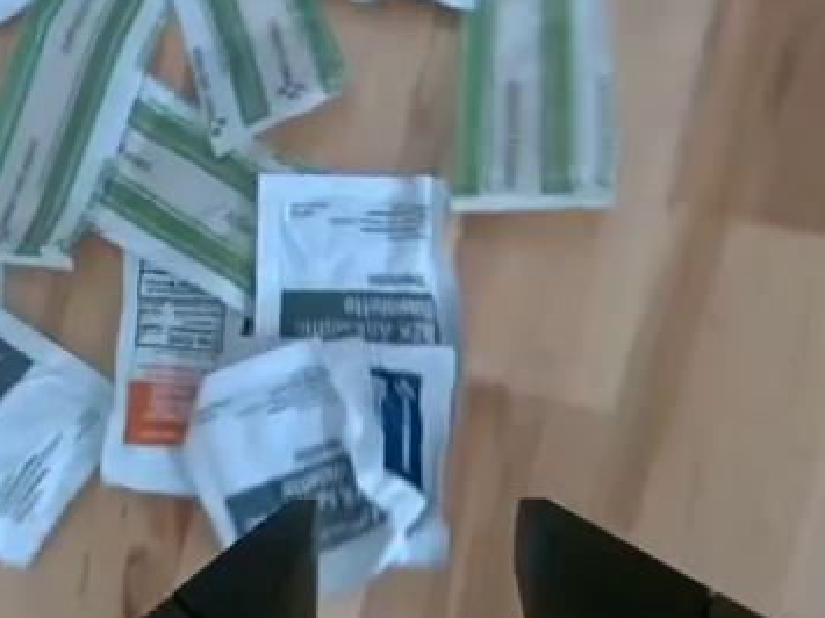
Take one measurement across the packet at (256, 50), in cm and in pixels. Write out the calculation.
Actual size ~ 3.5 cm
Opposite edges: (191, 69), (330, 31)
Size in the image = sqrt((330 - 191)**2 + (69 - 31)**2) = 144 px
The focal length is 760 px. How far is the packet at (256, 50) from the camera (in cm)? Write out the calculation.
Distance from the camera = focal length * actual size / size in the image = 760 * 3.5 / 144 = 18.5 cm
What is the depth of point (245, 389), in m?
0.169
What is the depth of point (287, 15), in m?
0.182
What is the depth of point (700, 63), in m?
0.173
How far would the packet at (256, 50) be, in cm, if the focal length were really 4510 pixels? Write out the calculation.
Distance from the camera = focal length * actual size / size in the image = 4510 * 3.5 / 144 = 109.6 cm
